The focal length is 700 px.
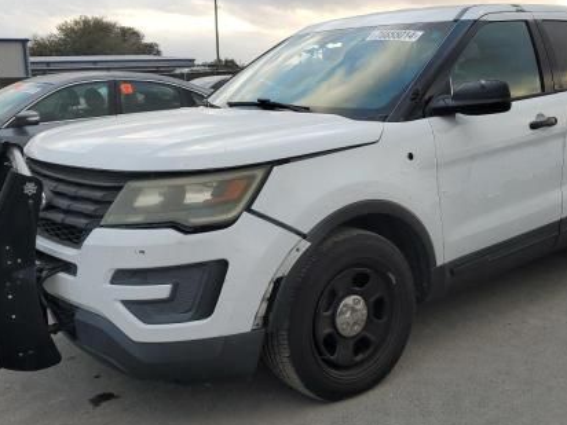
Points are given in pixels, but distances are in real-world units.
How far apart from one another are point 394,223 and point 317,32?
5.48 feet

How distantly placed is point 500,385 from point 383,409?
61cm

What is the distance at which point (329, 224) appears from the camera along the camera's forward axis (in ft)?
9.51

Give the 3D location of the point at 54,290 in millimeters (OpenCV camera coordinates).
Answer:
(-947, 325, 2957)

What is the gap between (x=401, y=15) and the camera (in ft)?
13.1

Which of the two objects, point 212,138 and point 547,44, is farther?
point 547,44

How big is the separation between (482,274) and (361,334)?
930 mm

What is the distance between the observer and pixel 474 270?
363 cm

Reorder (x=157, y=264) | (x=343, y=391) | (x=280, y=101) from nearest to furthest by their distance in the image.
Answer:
(x=157, y=264), (x=343, y=391), (x=280, y=101)

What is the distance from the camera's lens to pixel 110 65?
96.6ft

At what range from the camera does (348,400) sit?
3.17 m

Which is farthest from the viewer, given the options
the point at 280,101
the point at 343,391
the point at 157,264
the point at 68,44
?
the point at 68,44

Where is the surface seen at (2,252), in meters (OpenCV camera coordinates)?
(-1.10, 0.16, 2.82)

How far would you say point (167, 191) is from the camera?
2668mm

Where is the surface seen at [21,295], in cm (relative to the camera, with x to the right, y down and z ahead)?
(-104, 33, 284)

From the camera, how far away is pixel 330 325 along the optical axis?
303cm

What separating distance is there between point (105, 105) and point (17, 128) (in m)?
0.91

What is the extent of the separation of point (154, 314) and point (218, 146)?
0.69m

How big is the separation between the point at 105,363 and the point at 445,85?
2.05m

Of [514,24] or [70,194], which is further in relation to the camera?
[514,24]

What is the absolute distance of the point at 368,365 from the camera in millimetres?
3193

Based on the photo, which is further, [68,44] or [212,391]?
[68,44]

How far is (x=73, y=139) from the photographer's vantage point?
10.5 feet
